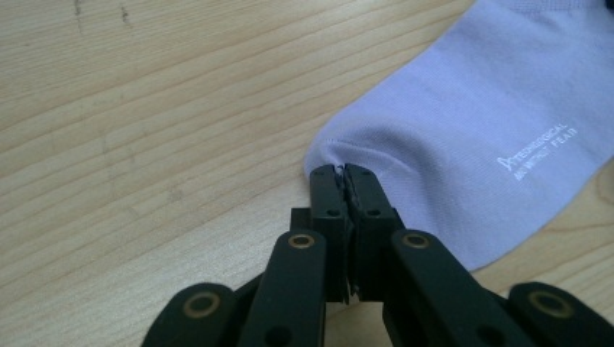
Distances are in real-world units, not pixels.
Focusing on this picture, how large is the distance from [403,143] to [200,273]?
0.082 meters

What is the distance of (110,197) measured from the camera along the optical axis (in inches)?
4.61

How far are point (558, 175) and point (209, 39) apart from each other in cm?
15.9

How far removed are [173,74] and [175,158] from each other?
0.139ft

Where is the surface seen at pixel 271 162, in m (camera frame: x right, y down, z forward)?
(-0.014, -0.004, 0.123)

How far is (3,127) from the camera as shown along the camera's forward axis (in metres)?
0.128

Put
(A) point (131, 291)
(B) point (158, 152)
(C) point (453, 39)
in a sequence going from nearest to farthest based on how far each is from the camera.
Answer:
1. (A) point (131, 291)
2. (B) point (158, 152)
3. (C) point (453, 39)

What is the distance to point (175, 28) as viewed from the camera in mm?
151

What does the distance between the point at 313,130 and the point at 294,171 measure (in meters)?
0.020

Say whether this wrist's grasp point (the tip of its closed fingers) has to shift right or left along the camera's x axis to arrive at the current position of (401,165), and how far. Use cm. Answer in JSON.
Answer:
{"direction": "right", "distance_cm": 2.2}

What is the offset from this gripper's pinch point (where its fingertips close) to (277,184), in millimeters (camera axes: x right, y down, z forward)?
(-21, -3, 6)

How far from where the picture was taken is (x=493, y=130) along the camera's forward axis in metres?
0.119

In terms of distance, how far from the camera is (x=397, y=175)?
0.103 metres

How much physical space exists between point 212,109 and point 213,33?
0.043 meters

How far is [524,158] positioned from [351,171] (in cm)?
7.0

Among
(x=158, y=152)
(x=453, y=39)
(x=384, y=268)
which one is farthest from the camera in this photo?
(x=453, y=39)

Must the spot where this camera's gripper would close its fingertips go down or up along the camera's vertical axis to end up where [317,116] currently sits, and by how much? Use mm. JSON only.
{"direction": "up", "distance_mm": 31}

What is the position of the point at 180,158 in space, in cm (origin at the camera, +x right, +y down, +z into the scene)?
(-5.0, -0.6, 12.4)

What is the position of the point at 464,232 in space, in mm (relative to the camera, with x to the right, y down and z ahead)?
(48, 18, 96)

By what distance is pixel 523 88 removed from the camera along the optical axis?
5.33 inches

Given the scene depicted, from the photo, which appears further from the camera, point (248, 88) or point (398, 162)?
point (248, 88)

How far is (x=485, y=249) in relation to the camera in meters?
0.099

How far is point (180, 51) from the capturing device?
145 mm

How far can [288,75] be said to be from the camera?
140 millimetres

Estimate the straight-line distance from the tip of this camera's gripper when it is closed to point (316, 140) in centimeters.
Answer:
2.1

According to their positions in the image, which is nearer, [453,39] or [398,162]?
[398,162]
